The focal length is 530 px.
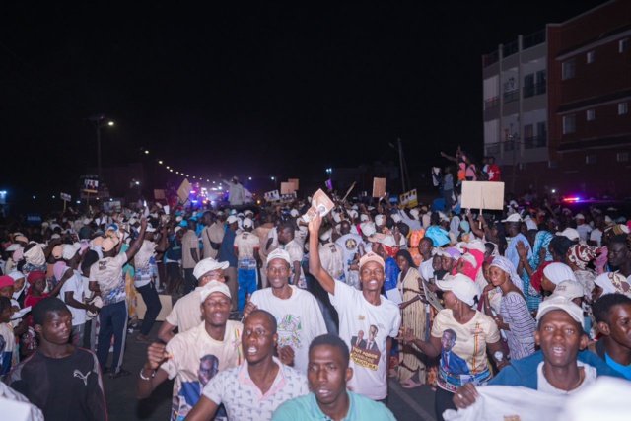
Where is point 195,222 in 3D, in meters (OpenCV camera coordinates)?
(-3.07, 0.30, 13.64)

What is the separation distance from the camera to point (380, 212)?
14.7 m

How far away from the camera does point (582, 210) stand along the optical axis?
666 inches

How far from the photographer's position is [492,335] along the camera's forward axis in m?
4.63

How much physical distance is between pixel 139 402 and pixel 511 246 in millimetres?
6555

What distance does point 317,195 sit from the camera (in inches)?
206

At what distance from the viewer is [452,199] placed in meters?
17.6

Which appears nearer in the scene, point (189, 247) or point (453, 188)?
point (189, 247)

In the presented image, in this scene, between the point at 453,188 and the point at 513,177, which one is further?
the point at 513,177

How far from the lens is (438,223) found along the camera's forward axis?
527 inches

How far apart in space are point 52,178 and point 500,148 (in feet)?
112

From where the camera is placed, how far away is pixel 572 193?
108ft

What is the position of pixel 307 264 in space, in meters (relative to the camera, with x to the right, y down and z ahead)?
(-0.17, 1.11, 10.90)

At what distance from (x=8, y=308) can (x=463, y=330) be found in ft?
14.5

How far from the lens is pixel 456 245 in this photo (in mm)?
8055

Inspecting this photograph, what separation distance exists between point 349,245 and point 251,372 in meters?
6.73

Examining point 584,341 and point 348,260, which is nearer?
point 584,341

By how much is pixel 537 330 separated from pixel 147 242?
302 inches

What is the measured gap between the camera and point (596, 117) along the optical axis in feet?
104

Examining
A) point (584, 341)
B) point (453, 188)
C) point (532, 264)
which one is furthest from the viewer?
point (453, 188)

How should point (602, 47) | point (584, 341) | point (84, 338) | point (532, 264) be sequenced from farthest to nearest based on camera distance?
point (602, 47)
point (532, 264)
point (84, 338)
point (584, 341)

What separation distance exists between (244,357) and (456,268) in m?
4.05

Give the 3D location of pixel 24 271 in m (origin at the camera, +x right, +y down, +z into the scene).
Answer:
(-4.50, 0.95, 8.24)
